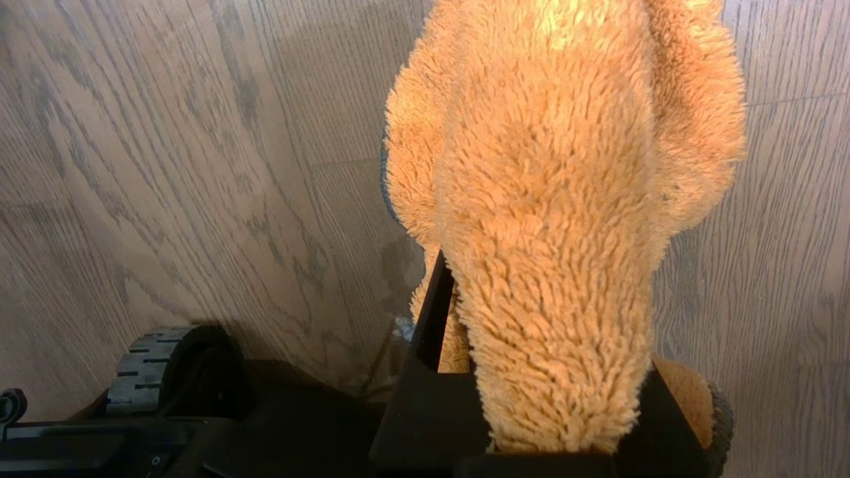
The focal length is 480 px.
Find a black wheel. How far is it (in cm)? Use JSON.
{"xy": [168, 348], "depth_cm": 45.4}
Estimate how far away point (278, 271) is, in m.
0.514
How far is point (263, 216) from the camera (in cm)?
49.0
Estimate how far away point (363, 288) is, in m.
0.522
